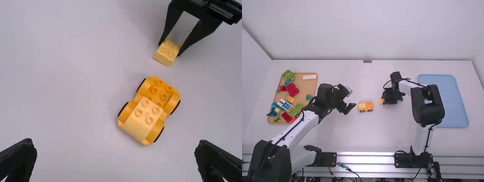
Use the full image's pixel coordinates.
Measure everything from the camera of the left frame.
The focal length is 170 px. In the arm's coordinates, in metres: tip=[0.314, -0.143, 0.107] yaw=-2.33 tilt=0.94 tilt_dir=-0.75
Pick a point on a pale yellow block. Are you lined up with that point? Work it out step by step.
Pale yellow block: pixel (141, 117)
Where the gripper would land if lowered straight down: (115, 164)
Offset right in the image ≈ 0.032 m
Offset up in the image ≈ 0.051 m
Image right, in the arm's axes = (cos(yaw), sin(yaw)) = (cos(-2.33), sin(-2.33)) = (-0.688, -0.725)
Image up, in the arm's axes = (-sin(yaw), cos(yaw)) = (0.725, -0.688)
Move = offset right · image right + offset up · image up = 0.032 · (-0.688, -0.725) + 0.051 · (0.725, -0.688) = (0.015, -0.058) m
Goal = tip + move = (0.314, -0.143) + (0.015, -0.058) = (0.329, -0.201) m
Distance to move = √(0.015² + (-0.058)²) = 0.060 m
Lined up (within 0.02 m)? 0.060 ≥ 0.02, so no
